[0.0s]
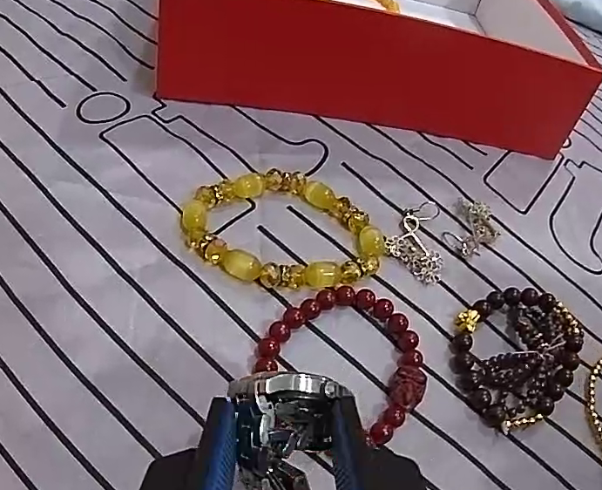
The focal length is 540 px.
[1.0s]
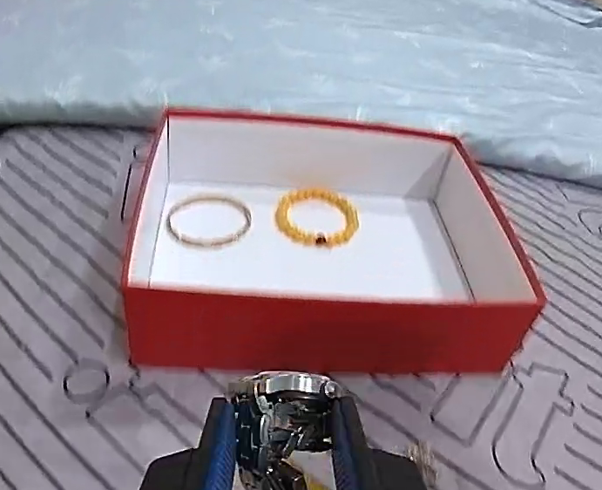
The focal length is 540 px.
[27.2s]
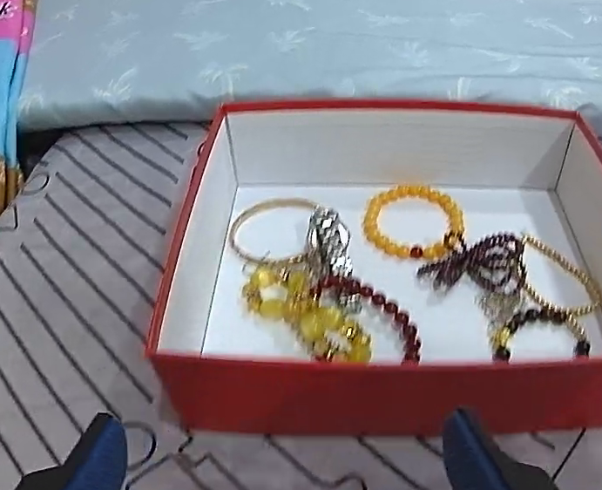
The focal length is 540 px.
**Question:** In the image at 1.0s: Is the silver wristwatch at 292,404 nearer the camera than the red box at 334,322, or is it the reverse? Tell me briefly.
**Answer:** It looks like the silver wristwatch is nearer.

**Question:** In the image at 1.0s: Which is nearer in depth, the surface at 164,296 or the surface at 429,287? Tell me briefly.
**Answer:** The surface at 164,296 is nearer the lens.

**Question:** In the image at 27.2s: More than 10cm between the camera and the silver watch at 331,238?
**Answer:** yes

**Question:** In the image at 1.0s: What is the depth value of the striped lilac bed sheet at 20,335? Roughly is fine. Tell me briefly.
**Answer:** About 28cm.

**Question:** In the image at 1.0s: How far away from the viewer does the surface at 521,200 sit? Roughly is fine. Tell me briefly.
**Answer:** Depth: 47cm.

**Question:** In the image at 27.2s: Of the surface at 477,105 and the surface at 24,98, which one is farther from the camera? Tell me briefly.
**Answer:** The surface at 24,98 is deeper.

